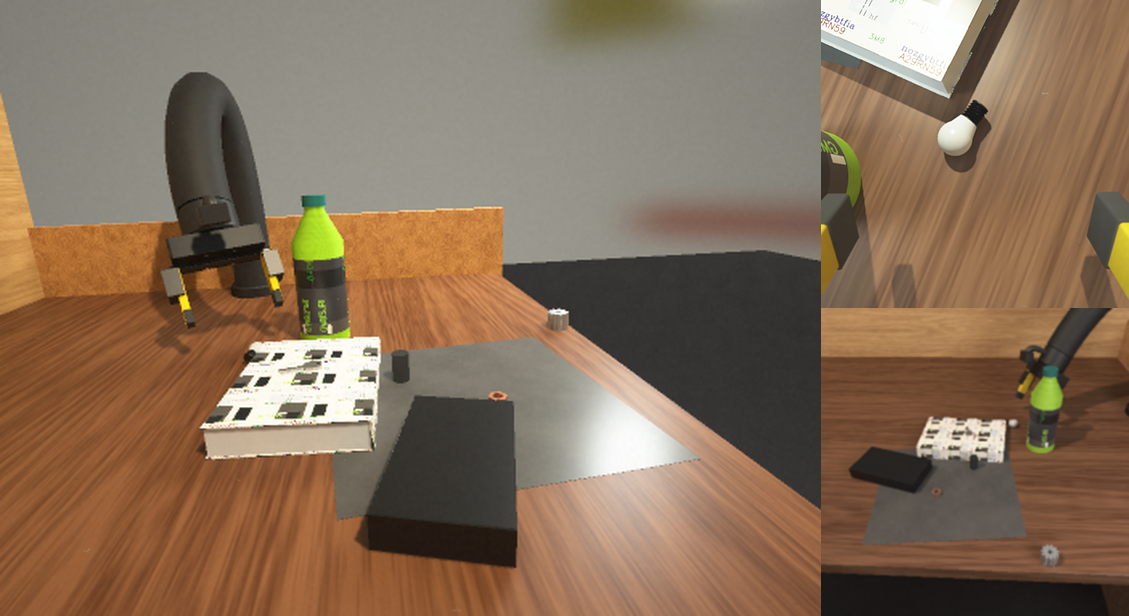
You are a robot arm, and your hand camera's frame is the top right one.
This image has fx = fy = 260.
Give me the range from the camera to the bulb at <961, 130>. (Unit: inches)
It's 5.8in away.

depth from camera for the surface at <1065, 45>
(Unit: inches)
Depth: 6.6in.

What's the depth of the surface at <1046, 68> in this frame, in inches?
Somewhere near 6.6in.

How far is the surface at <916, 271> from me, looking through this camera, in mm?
Roughly 156mm from the viewpoint.

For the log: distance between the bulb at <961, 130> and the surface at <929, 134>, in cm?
Approximately 3.0cm.

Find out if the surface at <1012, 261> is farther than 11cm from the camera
yes

